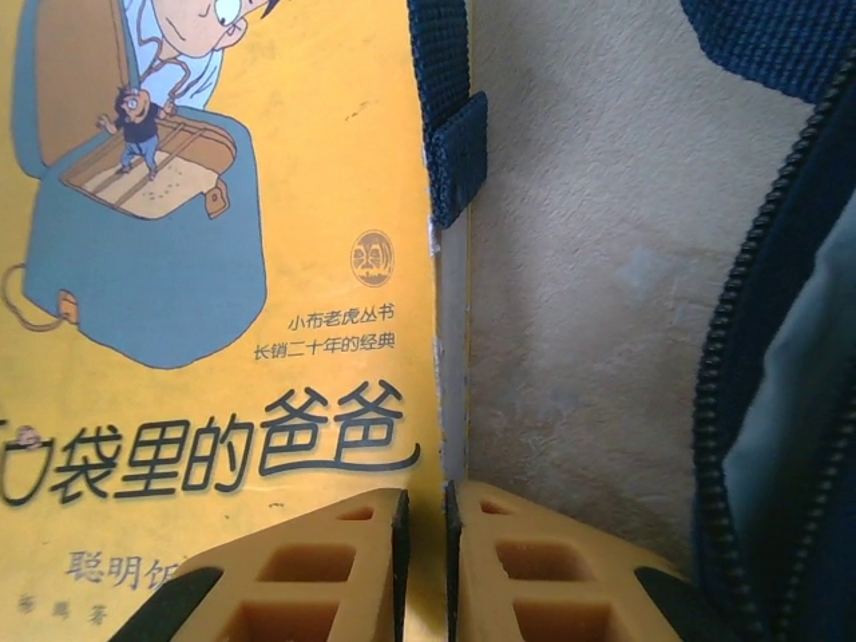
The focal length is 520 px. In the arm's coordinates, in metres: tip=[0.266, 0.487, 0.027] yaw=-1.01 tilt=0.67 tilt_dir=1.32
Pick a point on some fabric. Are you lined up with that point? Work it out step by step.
Fabric: pixel (785, 46)
Where the gripper would land if it went straight down: (435, 518)
Error right in the image ≈ 0.054 m
Error up in the image ≈ 0.072 m
Image right, in the arm's axes = (cos(yaw), sin(yaw)) = (cos(-1.01), sin(-1.01)) = (0.532, -0.847)
Image up, in the arm's axes = (-sin(yaw), cos(yaw)) = (0.847, 0.532)
Move = error right · image right + error up · image up = 0.054 · (0.532, -0.847) + 0.072 · (0.847, 0.532) = (0.090, -0.007) m
New position = tip + move = (0.266, 0.487) + (0.090, -0.007) = (0.356, 0.480) m
Length of the move = √(0.090² + (-0.007)²) = 0.090 m
Lined up (within 0.02 m)? 0.090 ≥ 0.02, so no
